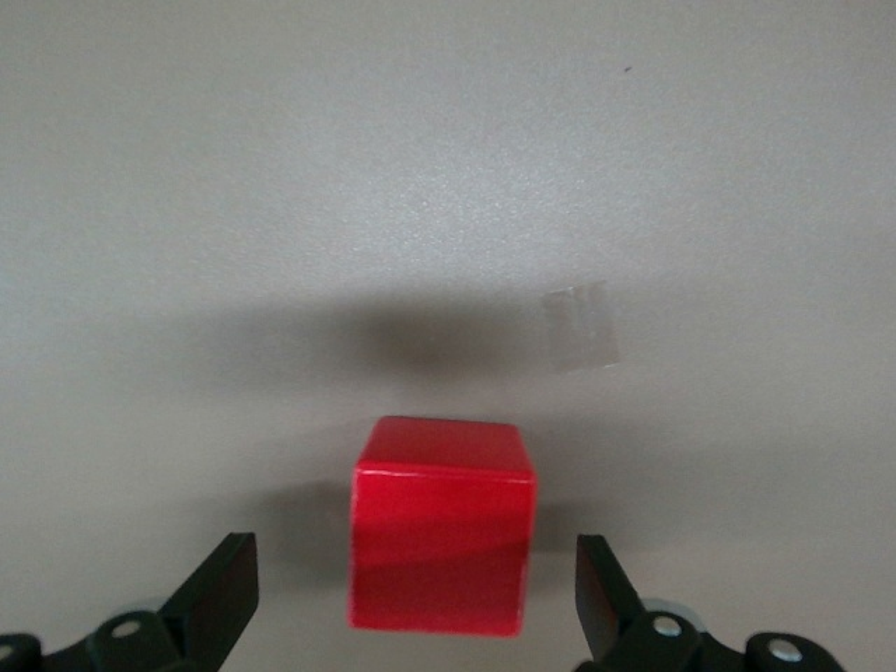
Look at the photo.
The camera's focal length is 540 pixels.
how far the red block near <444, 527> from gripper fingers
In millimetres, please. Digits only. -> 24
